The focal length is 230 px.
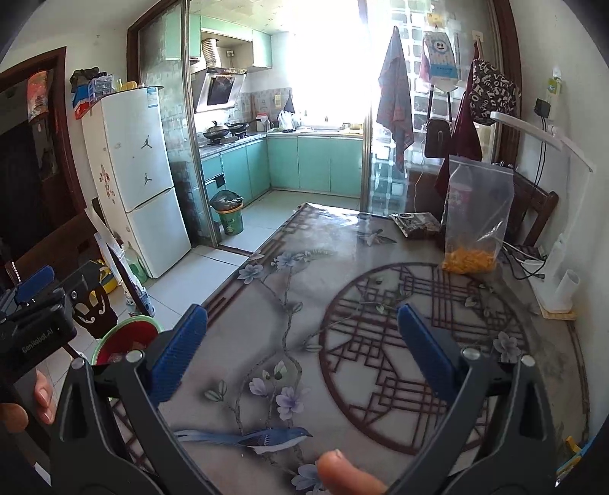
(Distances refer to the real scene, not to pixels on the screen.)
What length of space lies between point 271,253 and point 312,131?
240.7 cm

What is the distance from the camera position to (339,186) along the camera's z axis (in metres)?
2.723

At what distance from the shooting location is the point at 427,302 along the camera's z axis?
1.346 feet

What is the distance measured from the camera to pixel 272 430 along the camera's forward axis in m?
0.232

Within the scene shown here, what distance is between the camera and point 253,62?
2326 mm

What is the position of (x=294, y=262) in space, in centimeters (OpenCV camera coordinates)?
(-2.1, 5.5, 54.8)

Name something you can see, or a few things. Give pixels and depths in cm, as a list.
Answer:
- green bin (126, 338): 46.5 cm
- table (341, 381): 29.5 cm
- dark wrapper (417, 224): 60.4 cm

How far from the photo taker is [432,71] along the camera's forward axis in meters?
0.679

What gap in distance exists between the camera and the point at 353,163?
2503 millimetres

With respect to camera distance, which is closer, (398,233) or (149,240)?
(398,233)

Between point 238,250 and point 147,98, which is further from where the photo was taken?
point 238,250

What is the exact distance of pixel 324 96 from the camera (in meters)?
2.663

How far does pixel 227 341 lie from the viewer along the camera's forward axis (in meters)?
0.363

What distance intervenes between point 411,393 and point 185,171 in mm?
1994

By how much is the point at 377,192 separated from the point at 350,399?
1.111 m

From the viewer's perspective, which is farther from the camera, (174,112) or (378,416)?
(174,112)

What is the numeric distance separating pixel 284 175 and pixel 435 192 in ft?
7.298

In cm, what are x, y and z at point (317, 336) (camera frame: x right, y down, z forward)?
(2.3, 16.4, 37.1)
